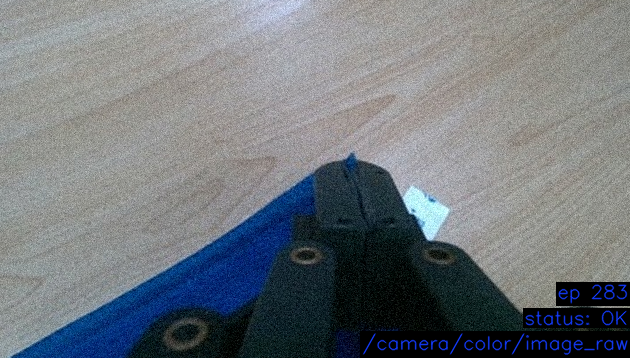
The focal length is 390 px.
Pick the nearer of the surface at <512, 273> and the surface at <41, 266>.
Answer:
The surface at <41, 266>
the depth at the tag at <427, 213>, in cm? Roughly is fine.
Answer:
~17 cm
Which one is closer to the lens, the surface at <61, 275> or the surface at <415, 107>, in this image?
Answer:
The surface at <61, 275>
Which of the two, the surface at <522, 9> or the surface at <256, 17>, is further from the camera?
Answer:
The surface at <522, 9>
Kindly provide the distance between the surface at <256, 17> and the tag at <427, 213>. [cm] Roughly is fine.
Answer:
~14 cm
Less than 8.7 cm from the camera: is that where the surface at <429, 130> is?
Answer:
No
